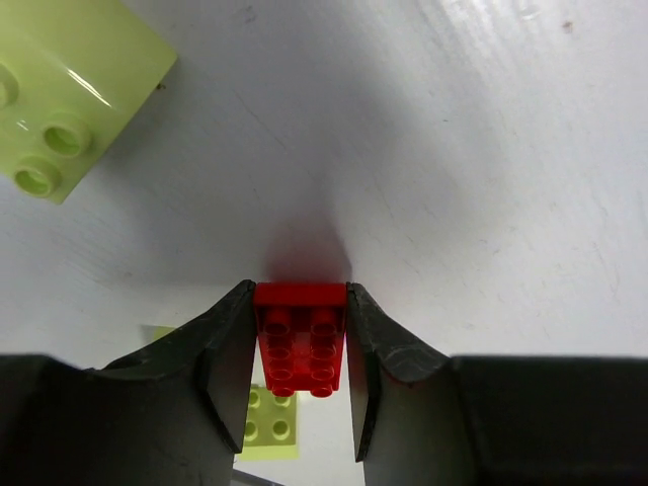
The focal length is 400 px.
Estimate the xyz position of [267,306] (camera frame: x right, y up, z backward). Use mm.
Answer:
(-17, -20, -136)

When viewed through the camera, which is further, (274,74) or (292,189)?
(292,189)

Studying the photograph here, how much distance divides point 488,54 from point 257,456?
0.20 meters

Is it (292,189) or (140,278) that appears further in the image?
(140,278)

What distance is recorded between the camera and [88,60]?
0.08 metres

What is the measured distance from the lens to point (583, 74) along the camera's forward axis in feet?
0.33

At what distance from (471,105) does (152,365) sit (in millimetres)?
100

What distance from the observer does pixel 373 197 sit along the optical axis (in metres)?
0.13

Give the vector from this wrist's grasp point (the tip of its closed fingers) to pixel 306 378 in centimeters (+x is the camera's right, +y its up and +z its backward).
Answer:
(0.1, -3.7, -1.3)

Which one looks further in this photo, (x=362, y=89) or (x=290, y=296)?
(x=290, y=296)

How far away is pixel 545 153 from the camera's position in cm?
11.8

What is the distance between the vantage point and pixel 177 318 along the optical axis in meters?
0.17

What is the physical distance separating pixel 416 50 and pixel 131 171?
87 millimetres

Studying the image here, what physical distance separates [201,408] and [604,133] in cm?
12.9

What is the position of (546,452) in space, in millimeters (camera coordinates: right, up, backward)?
(17, -15, -29)

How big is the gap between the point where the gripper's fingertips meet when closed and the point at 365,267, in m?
0.03

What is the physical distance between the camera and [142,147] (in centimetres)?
11.4

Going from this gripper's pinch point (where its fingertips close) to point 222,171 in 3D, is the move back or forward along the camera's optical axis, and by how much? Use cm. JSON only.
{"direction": "back", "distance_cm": 2.9}

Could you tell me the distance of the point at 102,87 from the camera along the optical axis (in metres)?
0.09

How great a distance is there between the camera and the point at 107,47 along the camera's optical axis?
83 millimetres

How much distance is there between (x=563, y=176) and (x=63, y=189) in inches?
5.69

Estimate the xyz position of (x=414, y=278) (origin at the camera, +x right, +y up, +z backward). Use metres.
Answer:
(0.038, -0.013, -0.156)

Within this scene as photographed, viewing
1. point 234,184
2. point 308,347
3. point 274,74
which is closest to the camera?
point 274,74

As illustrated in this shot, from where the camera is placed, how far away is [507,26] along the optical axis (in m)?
0.09

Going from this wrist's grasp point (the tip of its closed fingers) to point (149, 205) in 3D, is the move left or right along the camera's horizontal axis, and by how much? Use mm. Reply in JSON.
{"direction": "left", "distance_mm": 49}

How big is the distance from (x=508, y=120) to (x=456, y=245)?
0.158 ft

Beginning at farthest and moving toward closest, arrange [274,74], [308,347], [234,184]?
[308,347] → [234,184] → [274,74]
